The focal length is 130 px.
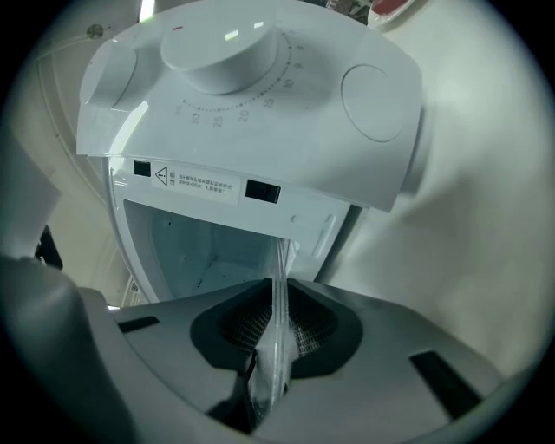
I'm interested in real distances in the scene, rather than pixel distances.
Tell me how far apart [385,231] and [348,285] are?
0.186 ft

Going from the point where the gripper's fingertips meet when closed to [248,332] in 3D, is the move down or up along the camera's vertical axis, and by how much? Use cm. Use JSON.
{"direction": "down", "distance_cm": 2.7}

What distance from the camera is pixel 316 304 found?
0.233 feet

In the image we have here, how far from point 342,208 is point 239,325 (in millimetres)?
106

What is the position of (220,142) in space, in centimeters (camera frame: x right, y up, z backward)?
(-2.4, 3.1, -4.6)

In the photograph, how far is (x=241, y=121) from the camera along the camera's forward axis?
43 mm

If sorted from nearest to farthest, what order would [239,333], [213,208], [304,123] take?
1. [304,123]
2. [239,333]
3. [213,208]

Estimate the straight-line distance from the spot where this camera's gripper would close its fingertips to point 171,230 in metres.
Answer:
0.219

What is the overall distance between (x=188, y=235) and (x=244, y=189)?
0.271m

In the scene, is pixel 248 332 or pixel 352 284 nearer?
pixel 248 332

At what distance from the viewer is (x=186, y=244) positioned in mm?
261

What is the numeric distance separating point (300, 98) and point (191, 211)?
99 millimetres

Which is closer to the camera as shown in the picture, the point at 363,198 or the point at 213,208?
the point at 363,198

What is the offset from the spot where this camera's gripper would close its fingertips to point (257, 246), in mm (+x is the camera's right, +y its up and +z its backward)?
(-66, -35, -295)

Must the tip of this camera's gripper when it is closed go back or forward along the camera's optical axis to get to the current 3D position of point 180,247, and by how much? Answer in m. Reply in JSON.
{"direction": "forward", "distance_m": 0.134}

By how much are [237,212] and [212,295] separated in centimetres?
5.7

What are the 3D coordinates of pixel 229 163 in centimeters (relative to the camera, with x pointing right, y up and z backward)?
(-2.1, 2.3, -5.0)

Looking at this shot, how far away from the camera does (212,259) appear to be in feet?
1.280

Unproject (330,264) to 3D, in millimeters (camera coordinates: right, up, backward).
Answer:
(54, -50, -131)

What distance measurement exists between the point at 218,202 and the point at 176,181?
36mm

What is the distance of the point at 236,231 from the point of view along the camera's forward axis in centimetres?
37.8

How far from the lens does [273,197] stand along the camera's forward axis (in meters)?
0.087

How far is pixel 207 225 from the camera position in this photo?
0.343 meters

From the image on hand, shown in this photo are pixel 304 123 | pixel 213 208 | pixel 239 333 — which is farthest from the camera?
pixel 213 208

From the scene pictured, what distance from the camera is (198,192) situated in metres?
0.083

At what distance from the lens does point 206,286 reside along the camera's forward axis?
0.308 metres

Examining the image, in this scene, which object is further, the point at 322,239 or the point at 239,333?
the point at 322,239
